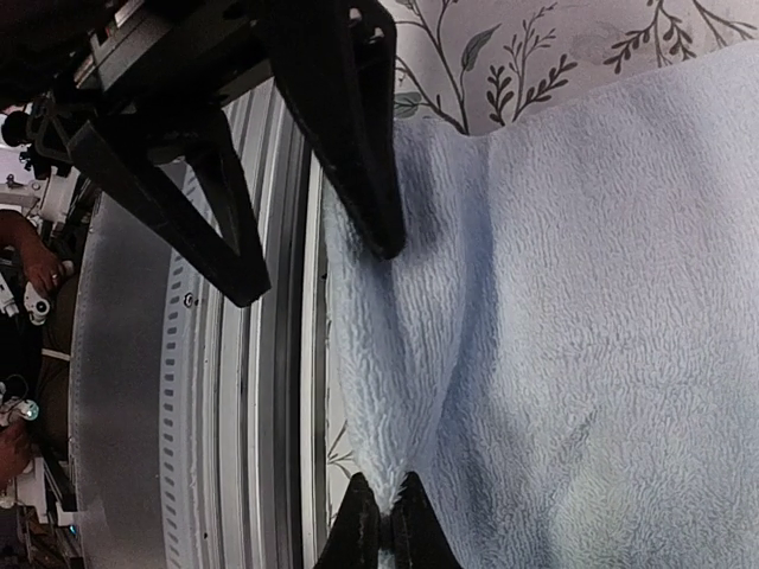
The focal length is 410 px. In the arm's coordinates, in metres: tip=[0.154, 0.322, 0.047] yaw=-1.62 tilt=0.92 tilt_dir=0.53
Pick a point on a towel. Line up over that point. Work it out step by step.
Towel: at (552, 356)
Spot straight below the gripper: (429, 474)
Offset right in the image ≈ 0.037 m
Offset up in the image ≈ 0.032 m
Image right, in the arm's axes = (cos(yaw), sin(yaw)) = (cos(-1.62), sin(-1.62)) = (-0.049, -0.999)
Image up, in the arm's axes = (-sin(yaw), cos(yaw)) = (0.999, -0.049)
Move = offset right * image right + offset up * image up = 0.037 * (-0.049, -0.999) + 0.032 * (0.999, -0.049) = (0.030, -0.039) m
Target = tip + move = (0.154, 0.322) + (0.030, -0.039) = (0.184, 0.283) m
Distance to move = sqrt(0.030^2 + (-0.039)^2) = 0.049 m
Lined up before moving (within 0.02 m)? 0.049 >= 0.02, so no
